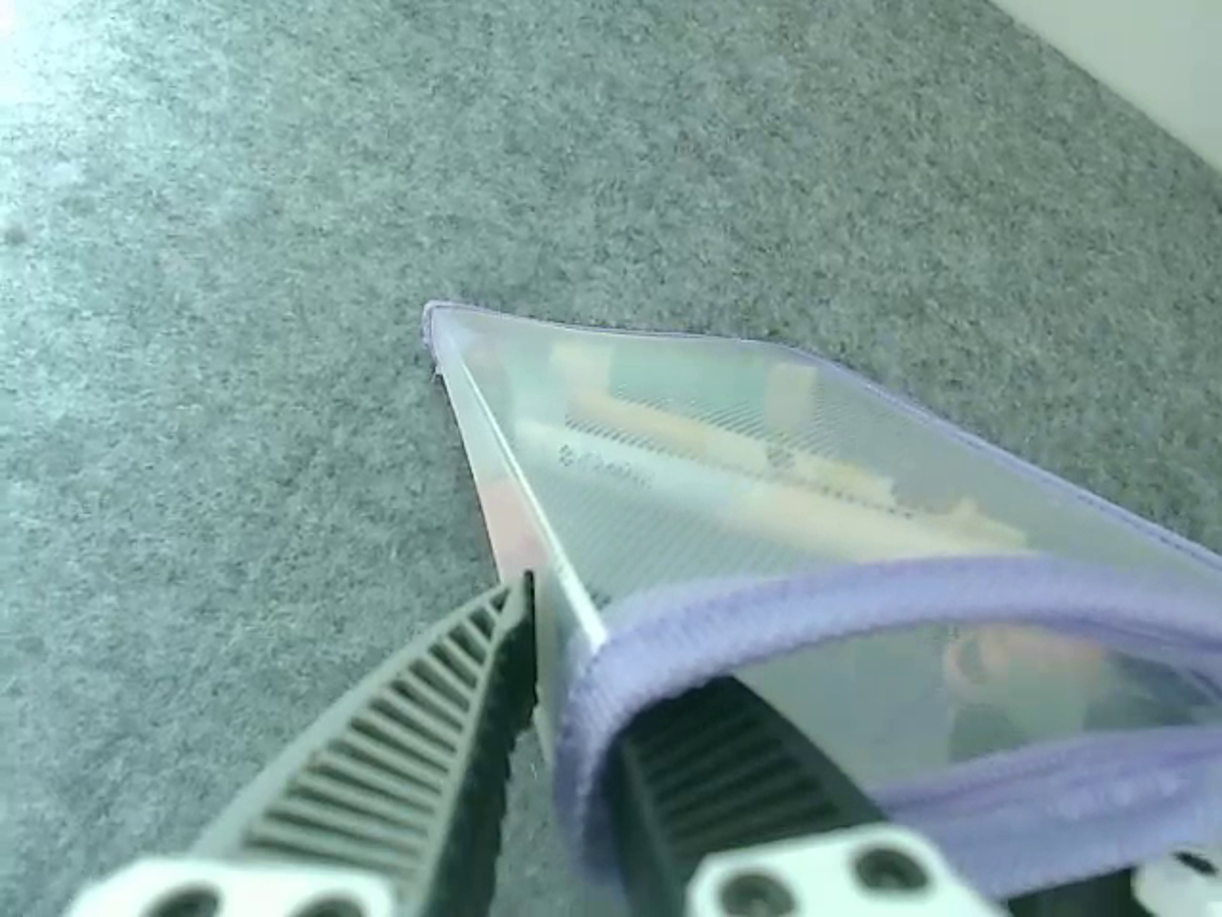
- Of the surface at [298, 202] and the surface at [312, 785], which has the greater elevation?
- The surface at [312, 785]
